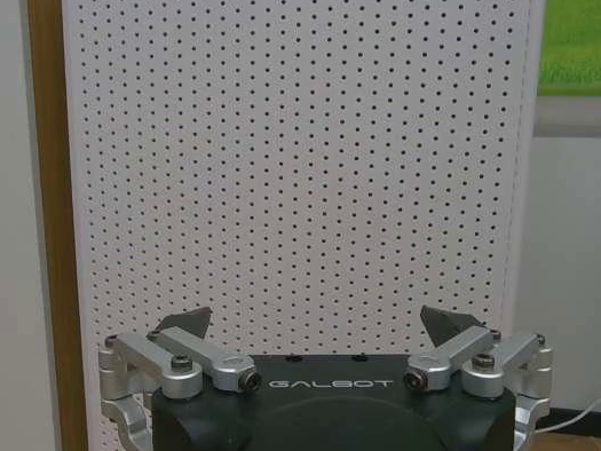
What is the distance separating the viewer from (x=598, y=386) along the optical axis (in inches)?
41.36

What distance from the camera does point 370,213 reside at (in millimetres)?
511

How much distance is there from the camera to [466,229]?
0.501 m

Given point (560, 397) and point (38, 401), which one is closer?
point (38, 401)

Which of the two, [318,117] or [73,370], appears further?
[73,370]

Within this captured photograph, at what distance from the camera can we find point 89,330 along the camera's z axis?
58.4 cm

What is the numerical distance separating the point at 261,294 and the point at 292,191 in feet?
0.429

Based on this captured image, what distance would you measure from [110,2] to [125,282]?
1.090ft

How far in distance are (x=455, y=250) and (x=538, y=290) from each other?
64.8 cm

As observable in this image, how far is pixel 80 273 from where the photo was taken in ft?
1.880

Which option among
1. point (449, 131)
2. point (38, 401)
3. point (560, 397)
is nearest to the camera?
point (449, 131)

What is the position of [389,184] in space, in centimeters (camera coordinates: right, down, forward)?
(9.9, -4.5, 50.2)

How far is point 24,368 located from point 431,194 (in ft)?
2.032

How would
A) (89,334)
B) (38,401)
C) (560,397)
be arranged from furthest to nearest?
1. (560,397)
2. (38,401)
3. (89,334)

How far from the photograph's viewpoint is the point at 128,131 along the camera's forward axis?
527mm

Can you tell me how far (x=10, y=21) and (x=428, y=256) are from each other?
0.598 metres

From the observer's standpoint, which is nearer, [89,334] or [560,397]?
[89,334]

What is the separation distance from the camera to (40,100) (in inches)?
23.28

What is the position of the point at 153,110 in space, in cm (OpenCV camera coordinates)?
(-17.1, -13.4, 51.9)

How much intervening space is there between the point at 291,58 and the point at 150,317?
35.8 cm

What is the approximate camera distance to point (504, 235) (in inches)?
19.63

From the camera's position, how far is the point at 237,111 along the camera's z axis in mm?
507

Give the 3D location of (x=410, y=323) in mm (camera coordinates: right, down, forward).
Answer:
(128, 114, 529)
